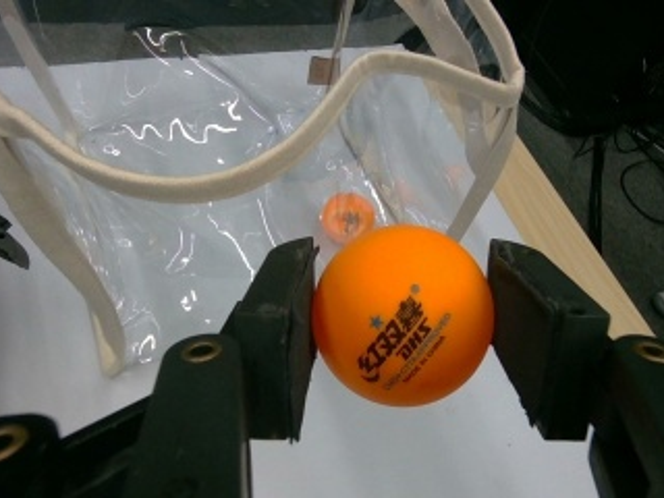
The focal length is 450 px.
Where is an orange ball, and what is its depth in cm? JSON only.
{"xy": [403, 301], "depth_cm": 8.5}
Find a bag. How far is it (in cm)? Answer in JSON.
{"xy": [235, 127], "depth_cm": 38.4}
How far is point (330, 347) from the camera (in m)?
0.090
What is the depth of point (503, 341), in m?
0.091
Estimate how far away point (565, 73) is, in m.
1.473
